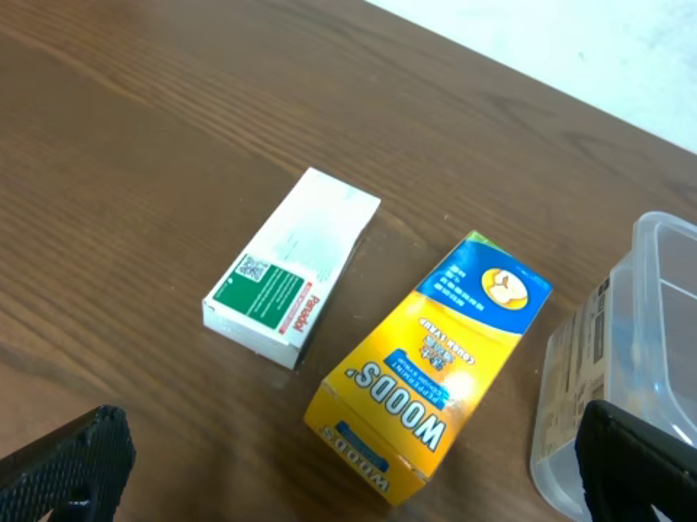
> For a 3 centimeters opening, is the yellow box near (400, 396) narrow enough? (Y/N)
N
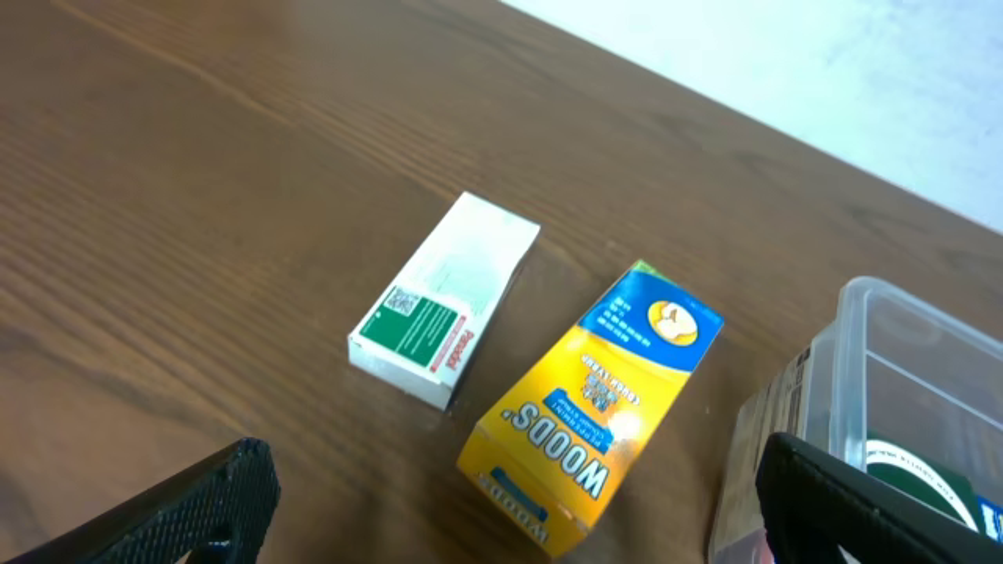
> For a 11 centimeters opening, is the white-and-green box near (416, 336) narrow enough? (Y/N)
Y
